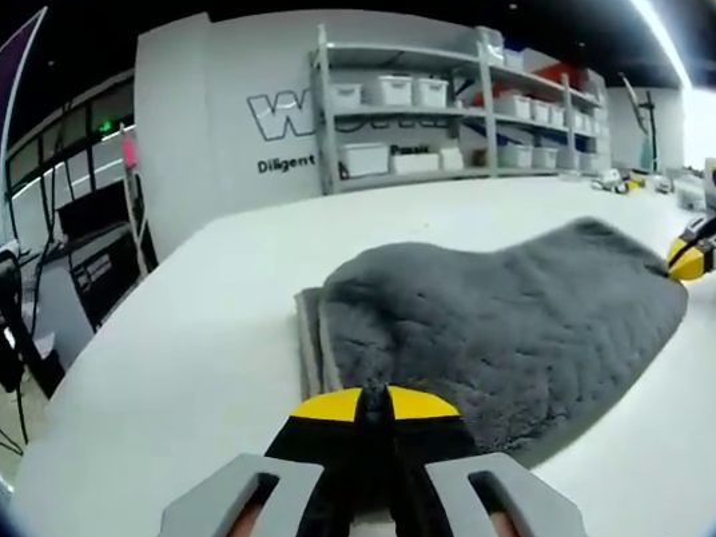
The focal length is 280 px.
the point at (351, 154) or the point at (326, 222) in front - the point at (326, 222)
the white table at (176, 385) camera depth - 0.16 metres
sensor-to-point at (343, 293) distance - 0.18 metres
